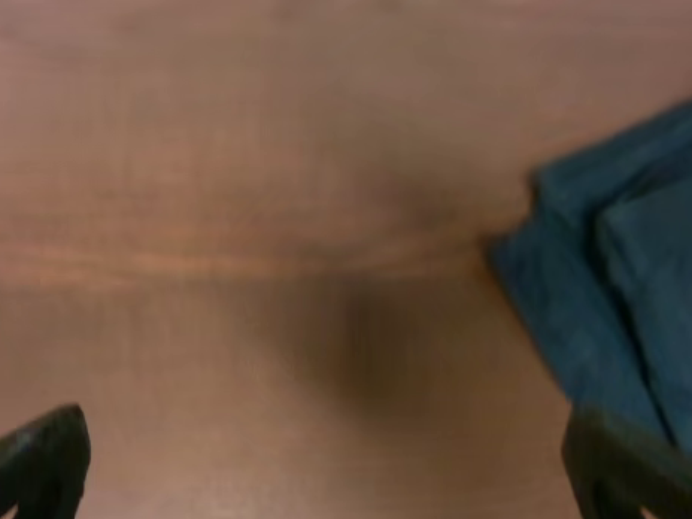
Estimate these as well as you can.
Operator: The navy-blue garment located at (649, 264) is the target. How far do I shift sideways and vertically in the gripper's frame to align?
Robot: right 19.5 cm; down 4.8 cm
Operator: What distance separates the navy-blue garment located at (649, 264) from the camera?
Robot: around 28.8 cm
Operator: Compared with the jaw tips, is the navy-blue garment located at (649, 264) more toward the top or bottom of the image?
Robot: top
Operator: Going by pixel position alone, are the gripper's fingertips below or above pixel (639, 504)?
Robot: above
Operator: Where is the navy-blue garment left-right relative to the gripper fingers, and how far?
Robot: right 19.5 cm
